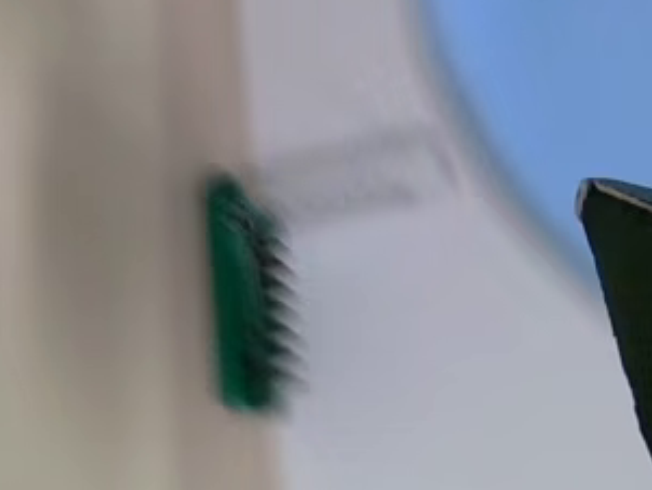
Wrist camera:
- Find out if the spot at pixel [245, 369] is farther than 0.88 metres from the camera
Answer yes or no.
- No
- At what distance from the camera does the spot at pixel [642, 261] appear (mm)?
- 93 millimetres
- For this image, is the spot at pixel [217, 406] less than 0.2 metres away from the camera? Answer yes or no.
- No
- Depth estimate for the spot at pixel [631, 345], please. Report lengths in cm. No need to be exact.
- 10 centimetres
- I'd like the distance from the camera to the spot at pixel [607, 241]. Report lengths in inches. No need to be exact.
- 4 inches
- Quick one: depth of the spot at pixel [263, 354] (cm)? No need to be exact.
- 57 centimetres
